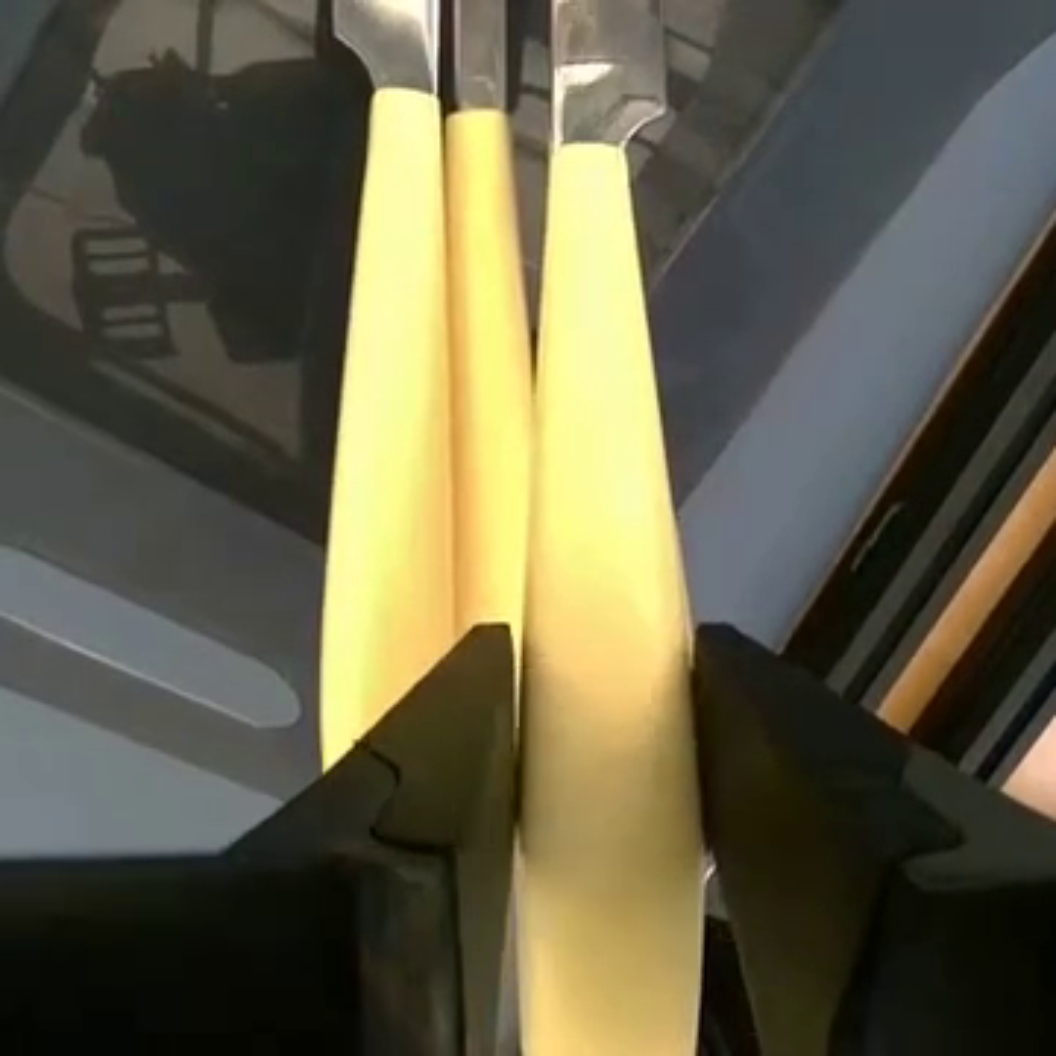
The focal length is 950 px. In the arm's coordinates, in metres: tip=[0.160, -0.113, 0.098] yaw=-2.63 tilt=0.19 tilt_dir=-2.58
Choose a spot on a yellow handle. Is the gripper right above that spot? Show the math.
Yellow handle: at (605, 661)
Going straight down, the gripper lands at: (596, 692)
Error right in the image ≈ -0.002 m
Error up in the image ≈ 0.009 m
Image right, in the arm's axes = (cos(yaw), sin(yaw)) = (cos(-2.63), sin(-2.63)) = (-0.872, -0.490)
Image up, in the arm's axes = (-sin(yaw), cos(yaw)) = (0.490, -0.872)
Move = error right × image right + error up × image up = -0.002 × (-0.872, -0.490) + 0.009 × (0.490, -0.872) = (0.006, -0.007) m
Target = tip + move = (0.160, -0.113) + (0.006, -0.007) = (0.166, -0.120) m
Distance to move = √(0.006² + (-0.007)²) = 0.009 m
Lined up (within 0.02 m)? 0.009 < 0.02, so yes
